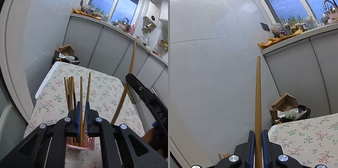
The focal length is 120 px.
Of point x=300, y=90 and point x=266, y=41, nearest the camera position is point x=300, y=90.
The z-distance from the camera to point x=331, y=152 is 29 centimeters.
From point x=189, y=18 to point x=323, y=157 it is 84 centimeters.
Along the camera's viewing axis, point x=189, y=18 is 52 centimeters out.
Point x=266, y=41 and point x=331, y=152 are 111 centimeters apart.
